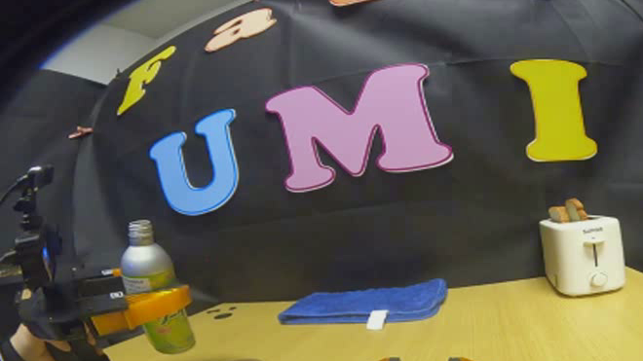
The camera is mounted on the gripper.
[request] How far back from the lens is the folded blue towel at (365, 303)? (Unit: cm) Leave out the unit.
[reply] 58.8
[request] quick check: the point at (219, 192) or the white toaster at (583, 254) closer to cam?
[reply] white toaster at (583, 254)
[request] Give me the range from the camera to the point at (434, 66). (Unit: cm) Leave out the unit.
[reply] 54.5
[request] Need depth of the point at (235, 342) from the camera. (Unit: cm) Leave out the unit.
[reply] 52.1
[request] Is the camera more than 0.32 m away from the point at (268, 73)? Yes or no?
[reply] Yes
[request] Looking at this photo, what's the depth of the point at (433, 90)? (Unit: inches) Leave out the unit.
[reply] 21.7
